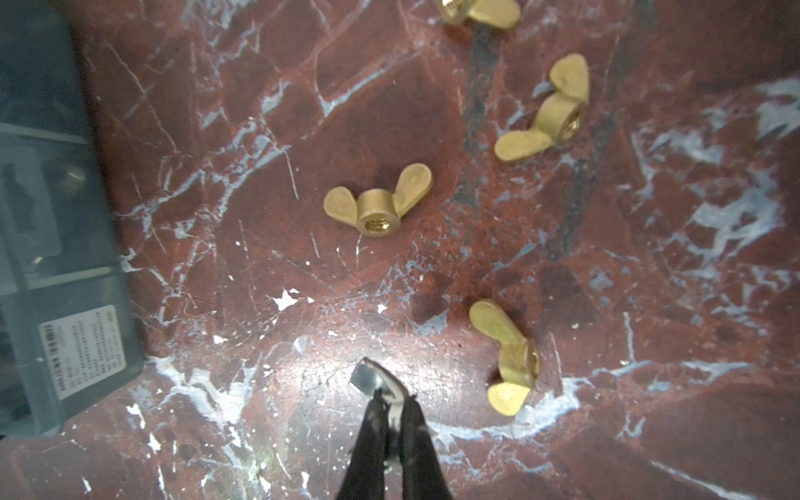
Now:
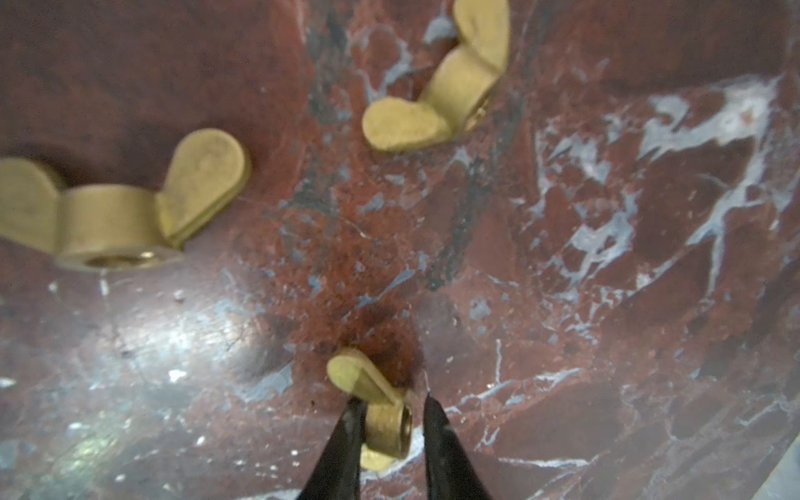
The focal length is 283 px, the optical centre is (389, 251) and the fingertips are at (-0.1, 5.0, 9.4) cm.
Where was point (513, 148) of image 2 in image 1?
[611, 148]
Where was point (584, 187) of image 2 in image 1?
[696, 169]
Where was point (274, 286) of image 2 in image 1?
[439, 252]
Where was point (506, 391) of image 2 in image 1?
[645, 372]
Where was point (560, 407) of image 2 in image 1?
[730, 412]
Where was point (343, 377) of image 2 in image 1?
[481, 320]
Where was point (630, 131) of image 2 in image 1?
[739, 117]
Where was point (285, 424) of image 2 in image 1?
[439, 359]
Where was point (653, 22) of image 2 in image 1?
[739, 33]
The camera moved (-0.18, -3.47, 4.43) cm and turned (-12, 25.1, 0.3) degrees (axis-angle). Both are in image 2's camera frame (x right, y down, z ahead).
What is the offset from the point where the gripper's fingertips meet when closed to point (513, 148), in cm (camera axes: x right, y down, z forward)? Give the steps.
Match in image 1: (611, 148)
Lens distortion: small
With the camera's turn undone = (611, 148) rotated by (12, -25.1, -0.3) degrees = (464, 103)
Parallax in x = 464 - 513 = -49 px
Pixels from centre = 464 - 389 = 75 px
Depth = (focal length * move right - pixels from centre * move ahead) / parallax = (283 * (-0.18) - 75 * 4.43) / (-49) = (-50.94 - 332.25) / (-49) = -383.19 / (-49) = 7.8 cm
Right of the camera = (x - centre x) * depth / focal length = (513 - 389) * 7.8 / 283 = 3.4 cm
Down from the camera = (y - centre y) * depth / focal length = (148 - 251) * 7.8 / 283 = -2.8 cm
Offset = (right, down, depth) - fingertips = (3.4, -2.8, 7.8) - (-0.1, 5.0, 9.4) = (3.5, -7.8, -1.6) cm
Would the fingertips close on that exact spot? no
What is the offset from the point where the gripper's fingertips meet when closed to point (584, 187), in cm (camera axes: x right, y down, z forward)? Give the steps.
Match in image 1: (696, 169)
Lens distortion: small
With the camera's turn undone = (696, 169) rotated by (12, -25.1, -0.3) degrees = (515, 132)
Parallax in x = 515 - 584 = -69 px
Pixels from centre = 515 - 389 = 126 px
Depth = (focal length * move right - pixels from centre * move ahead) / parallax = (283 * (-0.18) - 126 * 4.43) / (-69) = (-50.94 - 558.18) / (-69) = -609.12 / (-69) = 8.8 cm
Right of the camera = (x - centre x) * depth / focal length = (584 - 389) * 8.8 / 283 = 6.1 cm
Down from the camera = (y - centre y) * depth / focal length = (187 - 251) * 8.8 / 283 = -2.0 cm
Offset = (right, down, depth) - fingertips = (6.1, -2.0, 8.8) - (-0.1, 5.0, 9.4) = (6.2, -7.0, -0.6) cm
Would the fingertips close on that exact spot? no
